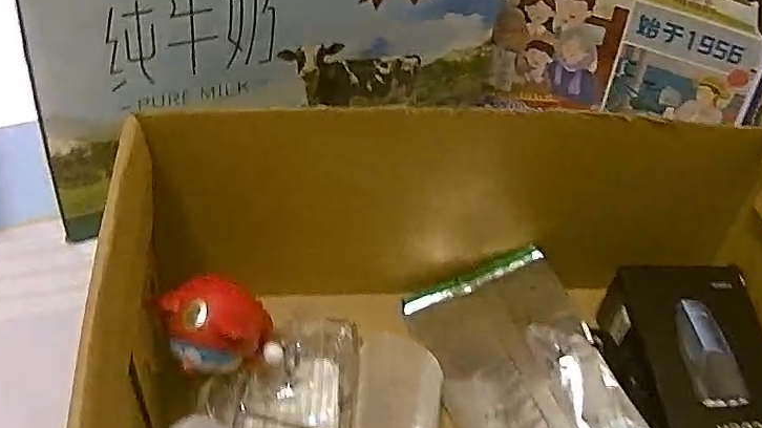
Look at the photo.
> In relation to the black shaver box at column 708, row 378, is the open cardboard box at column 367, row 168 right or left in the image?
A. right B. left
B
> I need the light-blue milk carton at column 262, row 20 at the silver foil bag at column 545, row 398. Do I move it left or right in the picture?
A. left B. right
B
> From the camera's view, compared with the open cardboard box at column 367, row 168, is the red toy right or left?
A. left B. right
A
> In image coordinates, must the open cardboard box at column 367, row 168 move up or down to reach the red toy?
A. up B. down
B
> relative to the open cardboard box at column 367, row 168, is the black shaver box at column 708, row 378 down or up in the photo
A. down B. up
A
